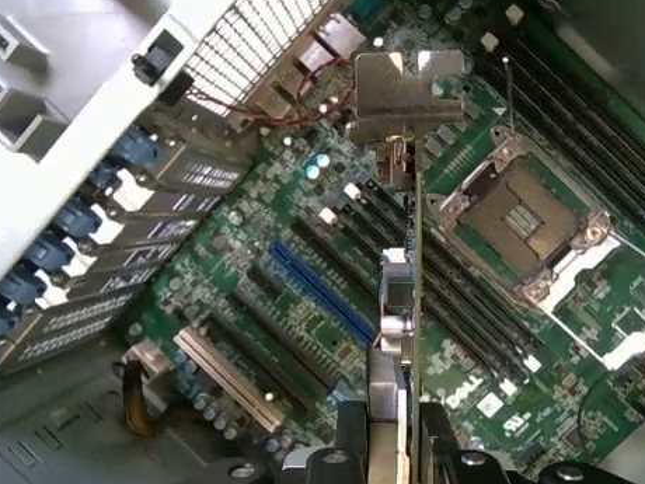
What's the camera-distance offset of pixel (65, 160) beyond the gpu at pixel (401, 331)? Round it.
About 6cm
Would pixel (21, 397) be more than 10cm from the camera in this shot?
Yes
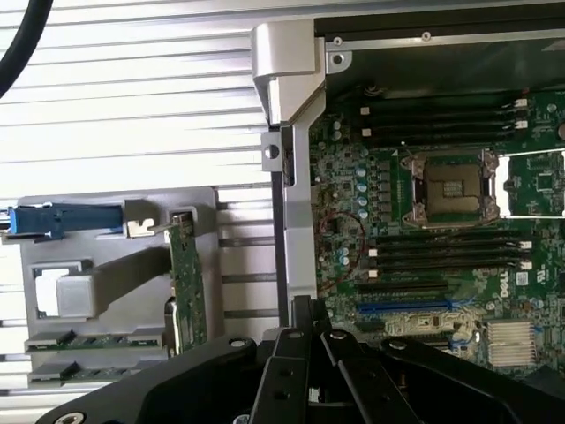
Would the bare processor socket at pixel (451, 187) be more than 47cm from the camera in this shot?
No
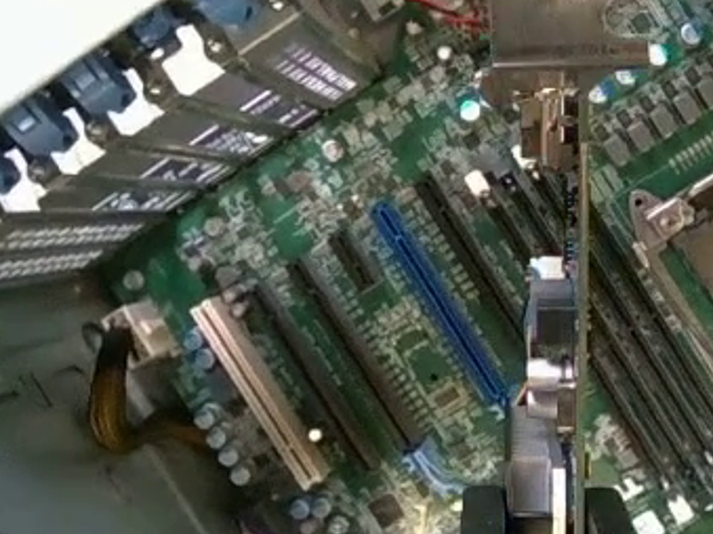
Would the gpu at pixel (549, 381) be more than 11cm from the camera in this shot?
Yes
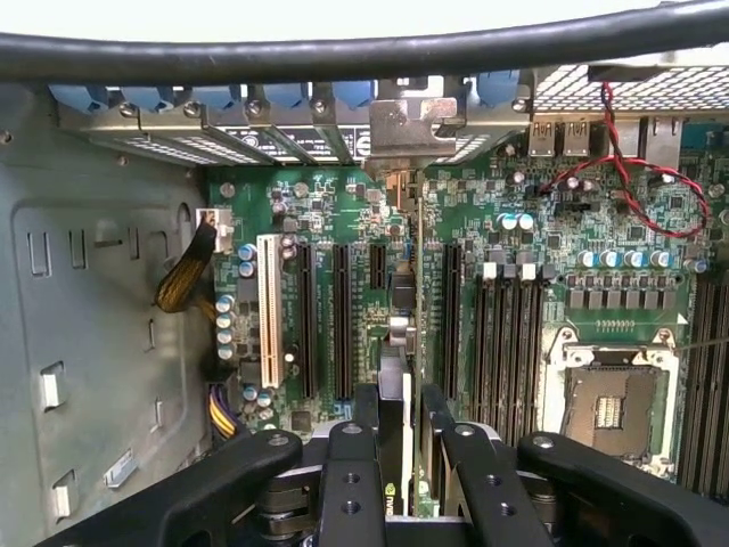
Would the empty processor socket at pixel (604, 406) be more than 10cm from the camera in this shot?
Yes
